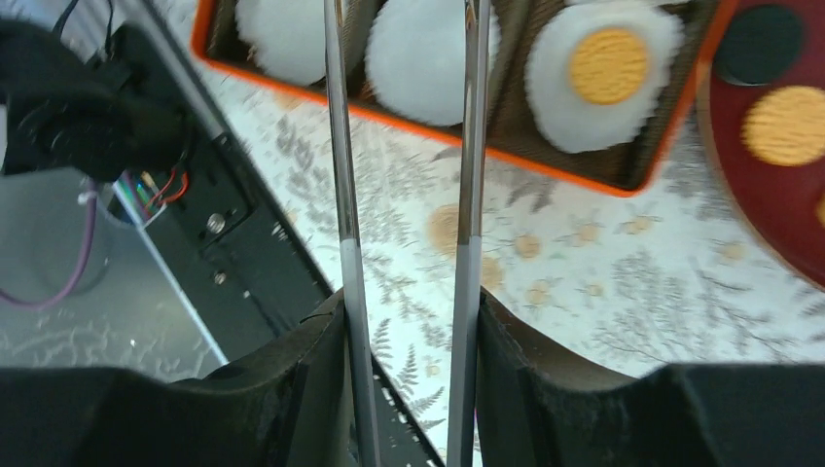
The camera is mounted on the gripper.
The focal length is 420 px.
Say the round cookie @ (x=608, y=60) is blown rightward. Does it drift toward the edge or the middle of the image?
the edge
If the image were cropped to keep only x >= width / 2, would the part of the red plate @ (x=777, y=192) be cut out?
no
